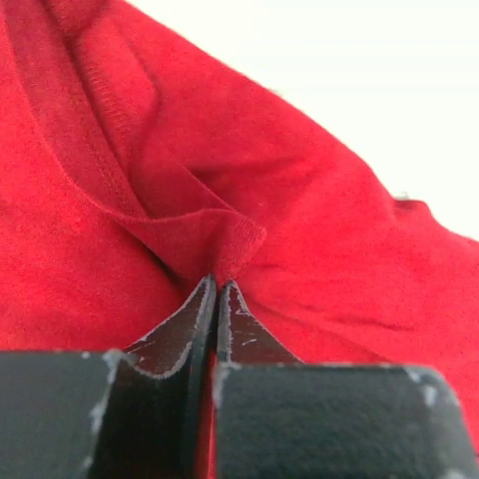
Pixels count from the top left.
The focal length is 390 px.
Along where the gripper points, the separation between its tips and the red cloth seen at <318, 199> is 61 mm.
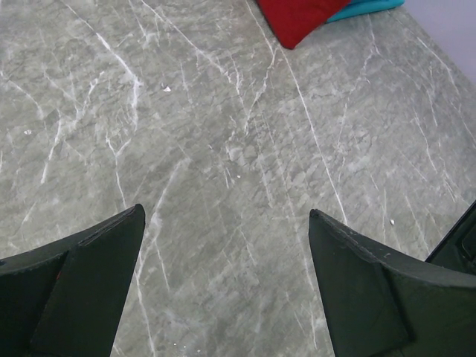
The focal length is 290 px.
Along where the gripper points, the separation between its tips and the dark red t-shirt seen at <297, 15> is 432 mm.
